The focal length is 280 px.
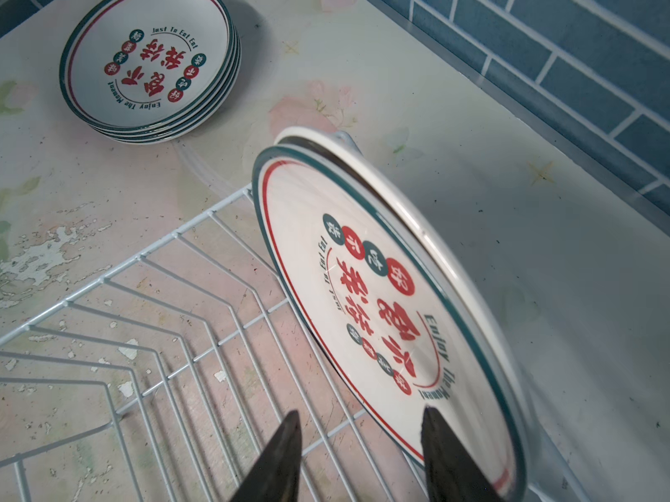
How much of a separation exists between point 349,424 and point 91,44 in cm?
49.7

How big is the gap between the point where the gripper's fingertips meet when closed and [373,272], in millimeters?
56

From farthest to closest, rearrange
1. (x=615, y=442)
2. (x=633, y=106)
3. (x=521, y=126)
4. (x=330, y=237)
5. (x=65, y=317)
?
1. (x=65, y=317)
2. (x=521, y=126)
3. (x=633, y=106)
4. (x=615, y=442)
5. (x=330, y=237)

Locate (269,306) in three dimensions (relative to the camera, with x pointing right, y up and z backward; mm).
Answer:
(-65, -54, -292)

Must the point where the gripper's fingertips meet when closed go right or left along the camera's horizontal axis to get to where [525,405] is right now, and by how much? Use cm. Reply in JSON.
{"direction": "right", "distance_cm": 4.9}

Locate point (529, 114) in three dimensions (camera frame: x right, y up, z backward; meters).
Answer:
(0.228, 0.149, -0.318)

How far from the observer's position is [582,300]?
0.807 ft

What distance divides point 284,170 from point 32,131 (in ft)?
1.528

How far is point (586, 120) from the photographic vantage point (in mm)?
282

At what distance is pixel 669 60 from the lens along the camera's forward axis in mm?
207

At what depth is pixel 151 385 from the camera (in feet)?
0.950

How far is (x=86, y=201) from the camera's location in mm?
361

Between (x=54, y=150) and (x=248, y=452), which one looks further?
(x=54, y=150)

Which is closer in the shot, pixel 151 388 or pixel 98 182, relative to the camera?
pixel 151 388

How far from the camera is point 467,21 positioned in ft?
1.066

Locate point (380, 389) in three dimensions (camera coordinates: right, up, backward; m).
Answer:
(0.032, -0.090, -0.190)

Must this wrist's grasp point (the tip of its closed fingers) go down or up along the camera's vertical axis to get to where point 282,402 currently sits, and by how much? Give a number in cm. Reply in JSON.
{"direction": "down", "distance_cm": 7.9}

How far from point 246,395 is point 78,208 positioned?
0.290 meters

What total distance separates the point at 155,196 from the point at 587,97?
47.4 cm

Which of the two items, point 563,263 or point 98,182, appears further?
point 98,182

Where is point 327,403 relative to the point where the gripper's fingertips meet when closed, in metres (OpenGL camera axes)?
(-0.013, -0.078, -0.166)

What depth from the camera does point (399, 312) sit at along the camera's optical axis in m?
0.122

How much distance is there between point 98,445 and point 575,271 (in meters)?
0.483

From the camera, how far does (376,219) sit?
91 millimetres

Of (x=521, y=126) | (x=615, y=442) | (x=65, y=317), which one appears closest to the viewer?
(x=615, y=442)

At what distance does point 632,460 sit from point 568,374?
75 mm

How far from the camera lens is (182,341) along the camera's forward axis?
0.966ft
